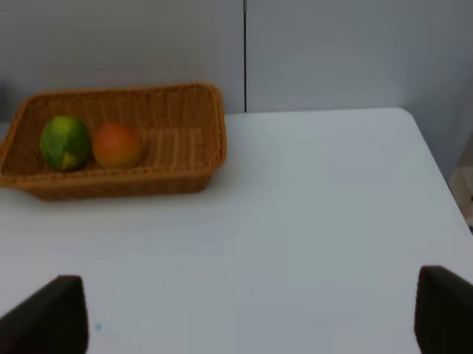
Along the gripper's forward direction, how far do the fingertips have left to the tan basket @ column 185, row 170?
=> 42.0 cm
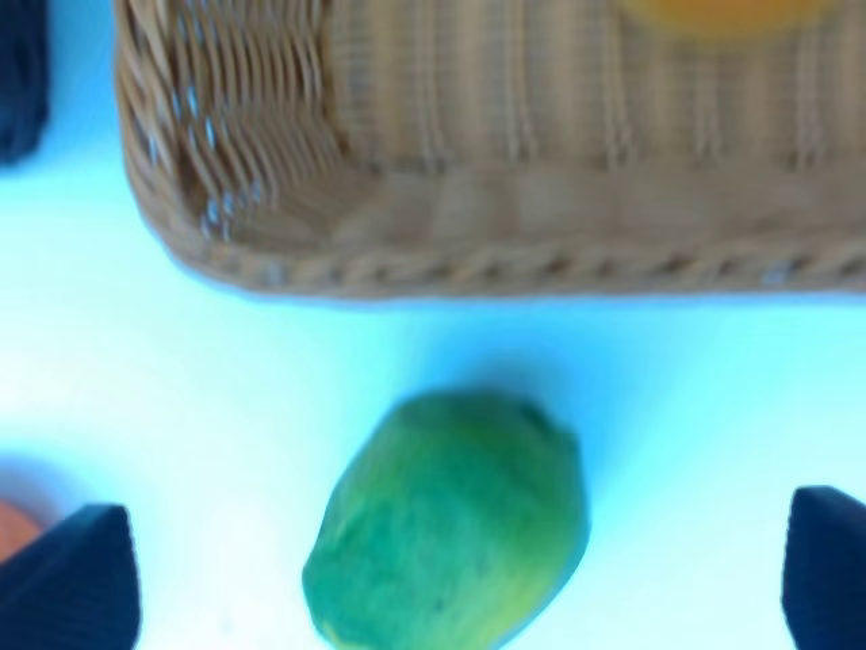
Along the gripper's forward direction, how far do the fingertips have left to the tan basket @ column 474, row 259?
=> 7.0 cm
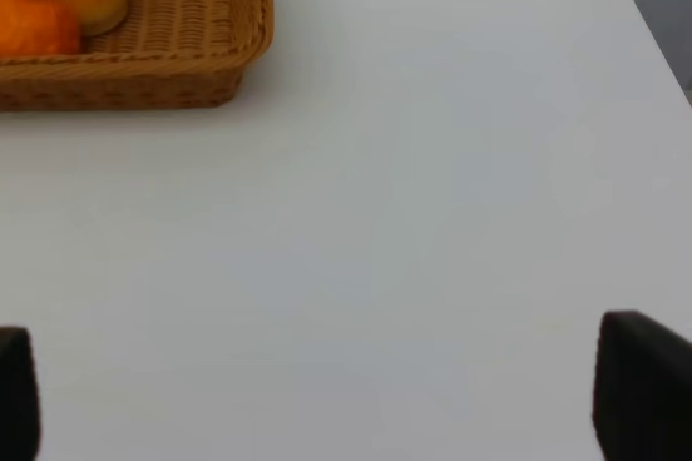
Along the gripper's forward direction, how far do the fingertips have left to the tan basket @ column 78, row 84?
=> 39.3 cm
